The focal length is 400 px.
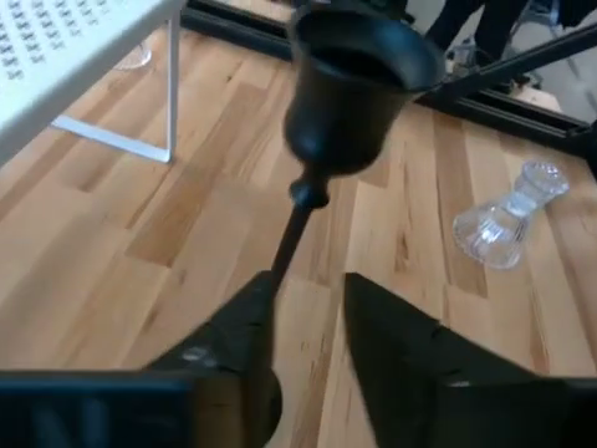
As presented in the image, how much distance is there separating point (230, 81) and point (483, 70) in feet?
1.13

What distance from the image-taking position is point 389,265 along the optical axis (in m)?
0.37

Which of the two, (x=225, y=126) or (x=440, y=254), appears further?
(x=225, y=126)

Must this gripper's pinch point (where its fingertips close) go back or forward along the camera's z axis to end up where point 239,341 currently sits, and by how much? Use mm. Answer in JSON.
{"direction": "back", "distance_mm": 42}

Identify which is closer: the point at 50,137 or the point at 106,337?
the point at 106,337

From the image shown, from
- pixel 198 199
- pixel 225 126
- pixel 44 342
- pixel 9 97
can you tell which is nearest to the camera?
pixel 9 97

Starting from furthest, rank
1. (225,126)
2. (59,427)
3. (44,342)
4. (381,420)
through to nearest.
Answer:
(225,126)
(44,342)
(381,420)
(59,427)

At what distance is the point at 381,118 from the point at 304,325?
24.5 centimetres

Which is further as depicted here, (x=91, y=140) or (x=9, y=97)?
(x=91, y=140)

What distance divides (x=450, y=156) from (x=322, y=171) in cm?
47.4

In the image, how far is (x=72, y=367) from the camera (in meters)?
0.24

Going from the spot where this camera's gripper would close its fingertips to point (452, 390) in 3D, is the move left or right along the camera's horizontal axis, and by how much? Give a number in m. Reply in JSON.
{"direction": "right", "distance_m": 0.017}

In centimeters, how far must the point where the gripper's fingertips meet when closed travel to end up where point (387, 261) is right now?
27.7

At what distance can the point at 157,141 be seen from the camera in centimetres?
40.2

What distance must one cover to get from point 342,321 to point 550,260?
0.26 meters

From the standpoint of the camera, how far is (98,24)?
0.22 metres

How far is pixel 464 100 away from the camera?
1.962 ft

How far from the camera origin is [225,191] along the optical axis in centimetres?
38.1

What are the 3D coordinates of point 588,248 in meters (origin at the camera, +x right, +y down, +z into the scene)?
(0.325, 0.027, 0.468)

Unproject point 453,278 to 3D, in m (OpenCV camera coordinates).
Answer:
(0.144, 0.051, 0.383)

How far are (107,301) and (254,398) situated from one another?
24.7 cm

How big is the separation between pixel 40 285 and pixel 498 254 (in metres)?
0.40

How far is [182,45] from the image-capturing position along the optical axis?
1.769 feet

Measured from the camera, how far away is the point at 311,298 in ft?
1.07

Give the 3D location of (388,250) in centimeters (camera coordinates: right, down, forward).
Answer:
(8.4, 2.5, 38.5)

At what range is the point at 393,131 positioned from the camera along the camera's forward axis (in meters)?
0.53

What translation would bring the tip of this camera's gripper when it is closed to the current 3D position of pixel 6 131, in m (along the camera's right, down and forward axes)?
(-0.120, -0.057, 0.044)
